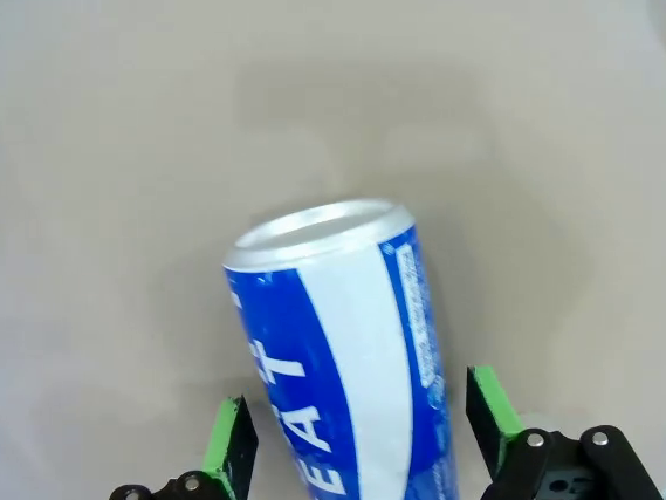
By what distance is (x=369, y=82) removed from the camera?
0.135m

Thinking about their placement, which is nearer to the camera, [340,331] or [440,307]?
[340,331]

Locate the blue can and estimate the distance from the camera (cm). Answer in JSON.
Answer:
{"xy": [343, 363], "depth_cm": 9.6}

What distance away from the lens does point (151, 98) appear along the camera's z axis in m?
0.134

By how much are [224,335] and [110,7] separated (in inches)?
5.26

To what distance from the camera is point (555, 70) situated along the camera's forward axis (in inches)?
5.28

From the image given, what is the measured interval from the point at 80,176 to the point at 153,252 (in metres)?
0.042

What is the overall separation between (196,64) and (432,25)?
82 mm

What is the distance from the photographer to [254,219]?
0.475 ft

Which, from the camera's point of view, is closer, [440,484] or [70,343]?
[440,484]

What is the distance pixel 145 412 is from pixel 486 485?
0.162 meters

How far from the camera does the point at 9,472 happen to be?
0.571 ft

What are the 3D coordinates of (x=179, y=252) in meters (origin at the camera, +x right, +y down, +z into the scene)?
(-0.056, 0.000, 0.147)

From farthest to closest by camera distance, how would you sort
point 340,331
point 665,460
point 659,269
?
point 665,460 → point 659,269 → point 340,331

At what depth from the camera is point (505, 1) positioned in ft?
0.421

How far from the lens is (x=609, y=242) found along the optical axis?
149mm

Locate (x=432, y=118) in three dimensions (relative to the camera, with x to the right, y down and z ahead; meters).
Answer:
(0.034, -0.045, 0.138)

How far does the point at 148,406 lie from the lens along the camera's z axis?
162 millimetres
